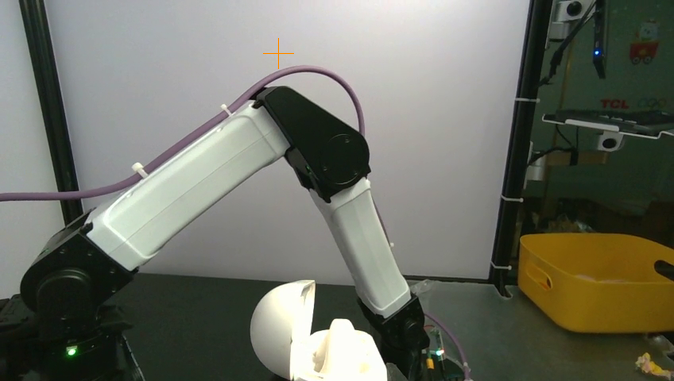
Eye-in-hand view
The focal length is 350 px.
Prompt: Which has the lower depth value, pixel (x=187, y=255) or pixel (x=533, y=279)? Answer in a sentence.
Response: The nearer one is pixel (x=533, y=279).

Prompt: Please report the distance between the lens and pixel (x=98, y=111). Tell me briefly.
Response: Depth: 0.788 meters.

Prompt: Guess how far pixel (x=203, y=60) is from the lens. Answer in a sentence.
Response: Pixel (x=203, y=60) sits about 0.742 meters away.

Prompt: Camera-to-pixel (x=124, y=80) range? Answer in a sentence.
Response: I'd say 0.765 meters.

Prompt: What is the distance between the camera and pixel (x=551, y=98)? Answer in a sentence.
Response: I'd estimate 0.682 meters.

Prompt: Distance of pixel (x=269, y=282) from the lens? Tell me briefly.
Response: 0.804 meters, roughly.

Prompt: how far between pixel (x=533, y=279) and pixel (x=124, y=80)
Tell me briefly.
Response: 0.984 meters

